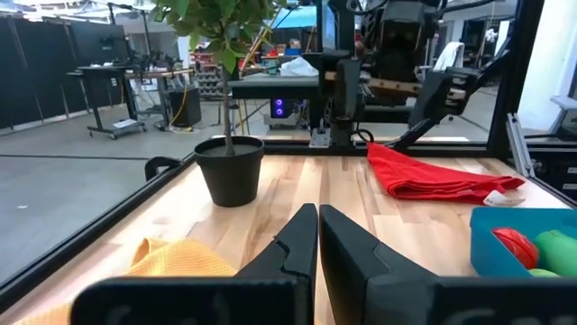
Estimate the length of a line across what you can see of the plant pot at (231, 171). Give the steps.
True size ≈ 9.6 cm
Edges: (202, 171), (259, 171)
Apparent size = 259 - 202 = 57 px
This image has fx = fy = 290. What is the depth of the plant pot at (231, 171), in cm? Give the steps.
Distance from the camera = focal length × true size / apparent size = 290 × 9.6 / 57 = 48.8 cm
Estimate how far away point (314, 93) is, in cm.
103.7
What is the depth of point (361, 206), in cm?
49.9
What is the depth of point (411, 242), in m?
0.403
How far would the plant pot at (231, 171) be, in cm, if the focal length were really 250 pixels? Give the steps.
Distance from the camera = focal length × true size / apparent size = 250 × 9.6 / 57 = 42.1 cm
